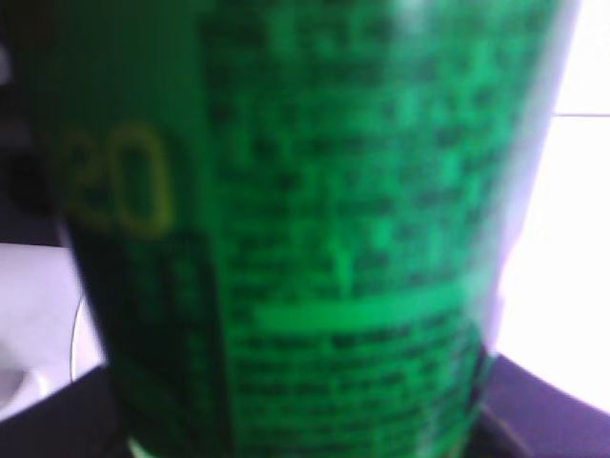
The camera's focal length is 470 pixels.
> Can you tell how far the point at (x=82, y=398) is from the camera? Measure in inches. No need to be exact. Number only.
3
